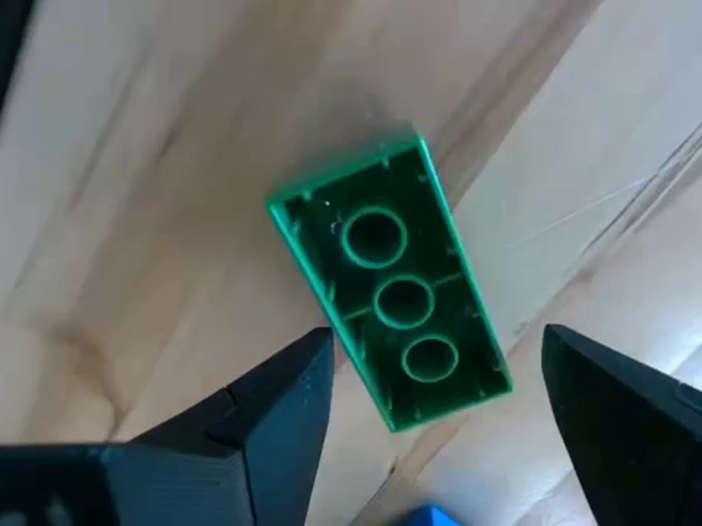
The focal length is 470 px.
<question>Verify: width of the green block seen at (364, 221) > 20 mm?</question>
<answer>yes</answer>
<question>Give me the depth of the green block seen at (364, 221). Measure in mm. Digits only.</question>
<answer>97</answer>
